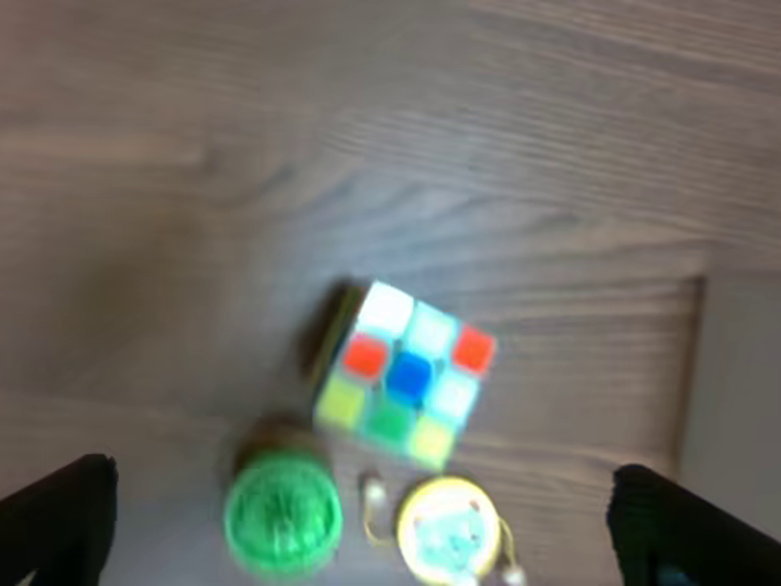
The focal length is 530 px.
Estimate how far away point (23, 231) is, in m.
0.228
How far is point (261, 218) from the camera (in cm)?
24.6
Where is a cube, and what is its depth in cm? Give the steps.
Position in the image: (405, 360)
Edges: (369, 443), (429, 304)
Span in the image = sqrt((429 - 369)^2 + (443 - 304)^2) = 151 px
True span: about 5.8 cm
Distance from the camera = focal length * true span / span in the image = 530 * 5.8 / 151 = 20.4 cm
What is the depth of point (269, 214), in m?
0.246
